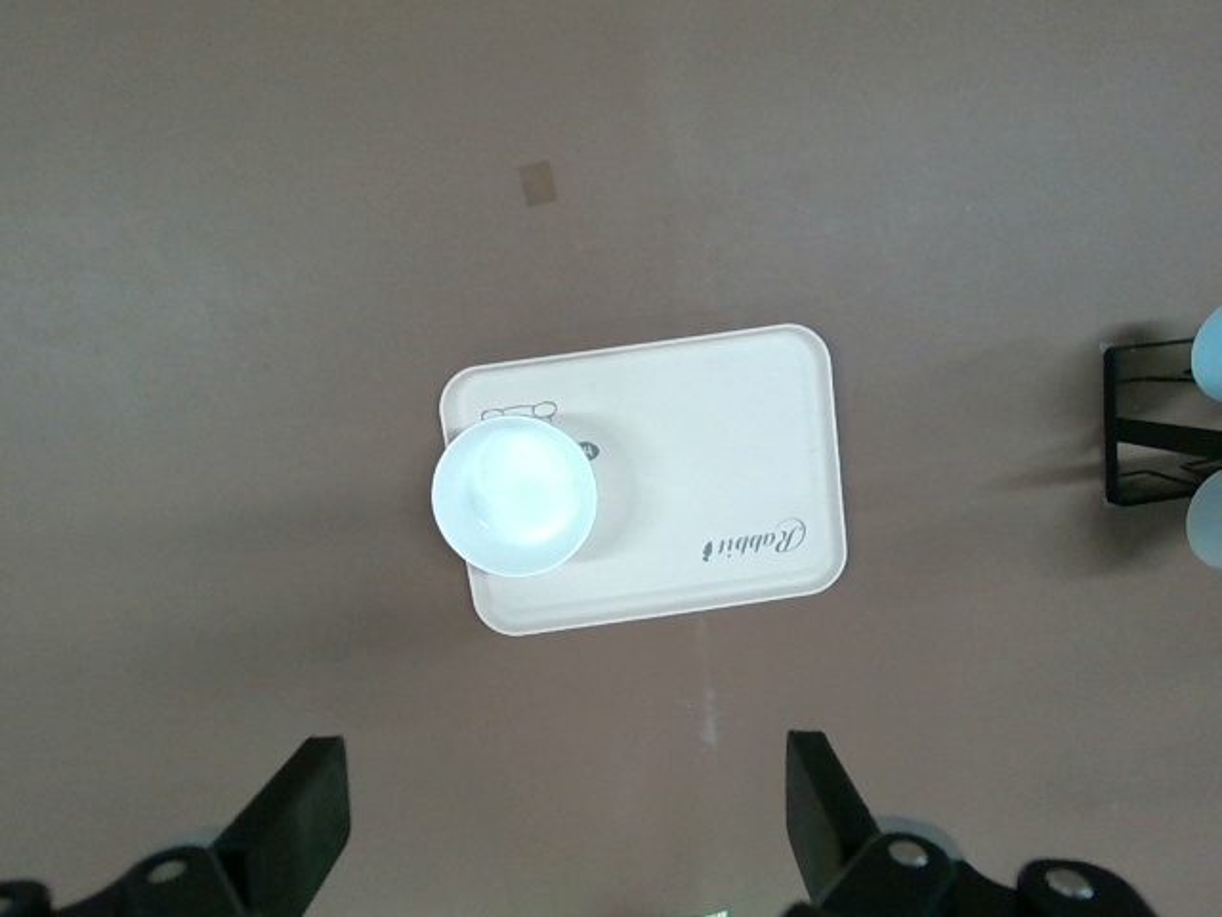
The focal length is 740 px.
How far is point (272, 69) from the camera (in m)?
0.536
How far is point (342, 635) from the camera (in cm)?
60.9
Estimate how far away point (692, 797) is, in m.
0.642
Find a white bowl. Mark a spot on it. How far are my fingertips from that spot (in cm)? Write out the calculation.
Where the fingertips would meet: at (570, 746), depth ≈ 16.4 cm
White bowl: at (516, 495), depth ≈ 57.8 cm
Forward = object depth − fingertip depth = 57.8 − 16.4 = 41.4 cm
Right of the fingertips ≈ -6.8 cm
Down from the fingertips ≈ -4.0 cm
Straight-line distance = √(forward² + right² + down²) = √(41.4² + (-6.8)² + (-4.0)²) = 42.1 cm
